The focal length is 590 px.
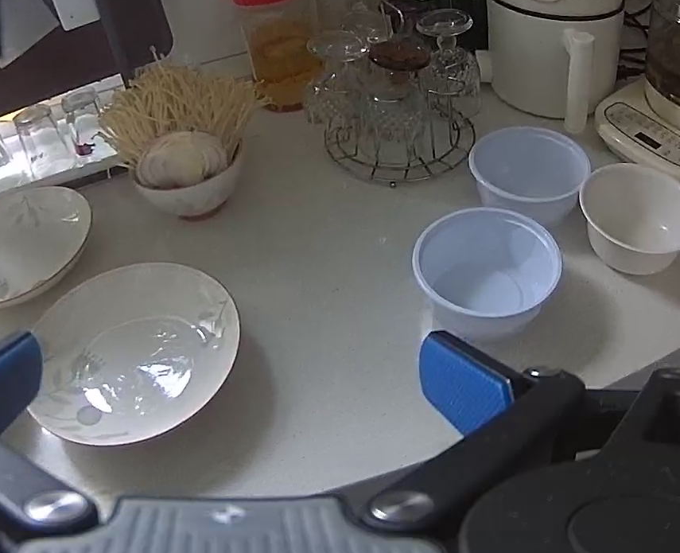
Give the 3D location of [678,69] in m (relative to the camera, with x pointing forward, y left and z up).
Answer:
(0.524, -0.370, 0.198)

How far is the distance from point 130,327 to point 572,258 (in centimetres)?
39.2

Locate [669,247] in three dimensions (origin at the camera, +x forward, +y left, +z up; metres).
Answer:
(0.489, -0.309, 0.016)

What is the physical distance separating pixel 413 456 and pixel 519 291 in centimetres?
17.0

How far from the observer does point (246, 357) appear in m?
0.464

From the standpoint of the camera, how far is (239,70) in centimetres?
77.3

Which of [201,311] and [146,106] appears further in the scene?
[146,106]

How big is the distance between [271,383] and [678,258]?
38.2 centimetres

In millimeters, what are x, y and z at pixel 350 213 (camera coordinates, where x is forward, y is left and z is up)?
(576, -10, 61)

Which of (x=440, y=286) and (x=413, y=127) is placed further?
(x=413, y=127)

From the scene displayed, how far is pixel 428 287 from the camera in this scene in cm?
43.6

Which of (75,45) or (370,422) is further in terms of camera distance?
(75,45)

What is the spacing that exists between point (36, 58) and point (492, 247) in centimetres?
52.6

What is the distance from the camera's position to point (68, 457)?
40.3 centimetres

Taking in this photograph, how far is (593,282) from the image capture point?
0.481m

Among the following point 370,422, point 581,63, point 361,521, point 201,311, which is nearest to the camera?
point 361,521

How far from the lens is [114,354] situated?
46.4 centimetres

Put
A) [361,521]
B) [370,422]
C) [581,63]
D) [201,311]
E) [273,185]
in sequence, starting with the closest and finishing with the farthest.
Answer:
[361,521] → [370,422] → [201,311] → [581,63] → [273,185]

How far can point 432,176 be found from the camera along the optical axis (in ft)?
1.972

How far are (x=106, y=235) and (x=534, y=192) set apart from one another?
44.5 cm

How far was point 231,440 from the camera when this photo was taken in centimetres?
41.3

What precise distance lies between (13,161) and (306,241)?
1.340 feet

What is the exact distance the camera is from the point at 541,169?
0.564m
